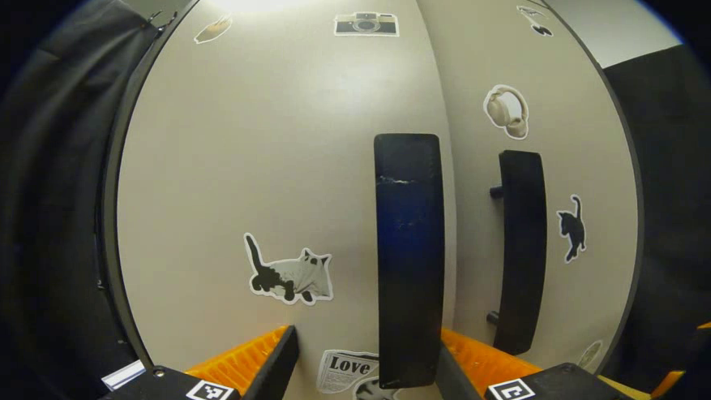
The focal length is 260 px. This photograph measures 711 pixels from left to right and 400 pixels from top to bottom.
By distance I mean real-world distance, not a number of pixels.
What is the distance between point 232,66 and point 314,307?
21.5cm

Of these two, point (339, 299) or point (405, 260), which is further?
point (339, 299)

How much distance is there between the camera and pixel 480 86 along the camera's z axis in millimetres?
169

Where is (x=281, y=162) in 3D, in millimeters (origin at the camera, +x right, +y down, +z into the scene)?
(-46, -27, 155)

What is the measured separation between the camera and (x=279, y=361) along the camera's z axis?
10.1 cm

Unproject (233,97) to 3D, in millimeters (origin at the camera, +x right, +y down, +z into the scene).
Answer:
(-90, -87, 163)

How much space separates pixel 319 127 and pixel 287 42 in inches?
3.96

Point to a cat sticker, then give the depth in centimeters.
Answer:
(288, 277), 14.6 centimeters

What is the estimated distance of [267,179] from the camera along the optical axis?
0.505ft

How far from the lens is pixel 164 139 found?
0.531 feet

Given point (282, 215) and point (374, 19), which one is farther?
point (374, 19)

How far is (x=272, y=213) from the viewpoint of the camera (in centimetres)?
15.1

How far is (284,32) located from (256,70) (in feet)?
0.172

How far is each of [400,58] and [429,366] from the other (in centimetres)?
22.3

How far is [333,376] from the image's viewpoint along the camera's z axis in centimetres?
13.6

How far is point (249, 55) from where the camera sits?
0.169m

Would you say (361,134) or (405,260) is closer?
(405,260)

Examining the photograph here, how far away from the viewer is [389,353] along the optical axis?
10.3 centimetres
